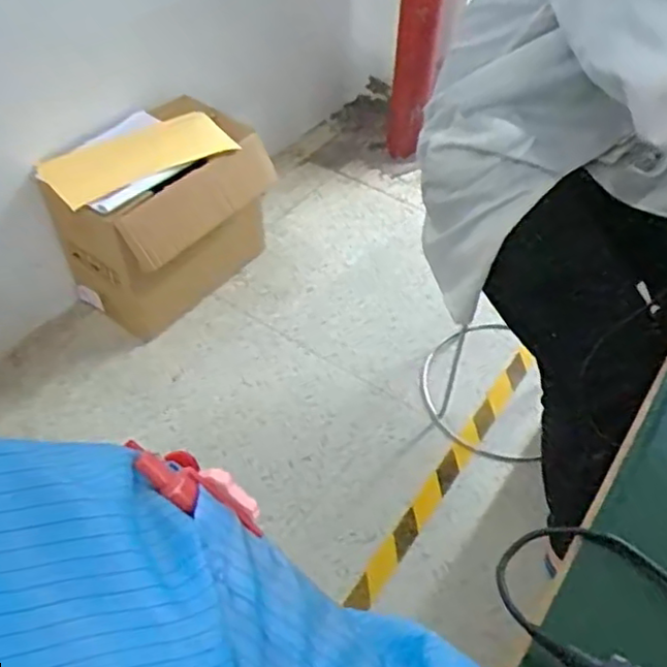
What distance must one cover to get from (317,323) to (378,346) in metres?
0.159

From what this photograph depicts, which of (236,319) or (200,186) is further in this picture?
(236,319)

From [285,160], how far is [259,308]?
2.118ft

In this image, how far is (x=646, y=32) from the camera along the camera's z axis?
70.7 cm

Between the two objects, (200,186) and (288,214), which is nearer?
(200,186)

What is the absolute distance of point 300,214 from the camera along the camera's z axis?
186.9cm

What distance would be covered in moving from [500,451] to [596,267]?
1.670ft

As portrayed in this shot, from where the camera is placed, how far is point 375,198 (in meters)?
1.882

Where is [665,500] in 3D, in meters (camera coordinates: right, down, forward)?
(0.242, 0.122, 0.482)

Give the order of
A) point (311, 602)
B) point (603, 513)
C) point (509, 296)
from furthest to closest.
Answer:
point (509, 296) → point (603, 513) → point (311, 602)

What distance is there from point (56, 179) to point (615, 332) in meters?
1.163

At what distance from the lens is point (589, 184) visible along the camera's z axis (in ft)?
3.013

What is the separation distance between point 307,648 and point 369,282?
1476 millimetres

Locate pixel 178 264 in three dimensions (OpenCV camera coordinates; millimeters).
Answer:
(-342, -151, 1479)

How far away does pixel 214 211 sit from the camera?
1436 mm

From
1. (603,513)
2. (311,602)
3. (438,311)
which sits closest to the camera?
(311,602)

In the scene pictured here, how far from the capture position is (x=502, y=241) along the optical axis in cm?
96.5

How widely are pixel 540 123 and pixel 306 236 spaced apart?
933 mm

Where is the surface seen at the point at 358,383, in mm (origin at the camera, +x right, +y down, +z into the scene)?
(56, 111, 1473)

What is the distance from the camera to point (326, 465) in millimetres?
1325

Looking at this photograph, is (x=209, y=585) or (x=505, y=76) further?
(x=505, y=76)

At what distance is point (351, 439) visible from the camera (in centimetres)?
136.4

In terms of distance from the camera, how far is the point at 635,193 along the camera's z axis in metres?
0.958
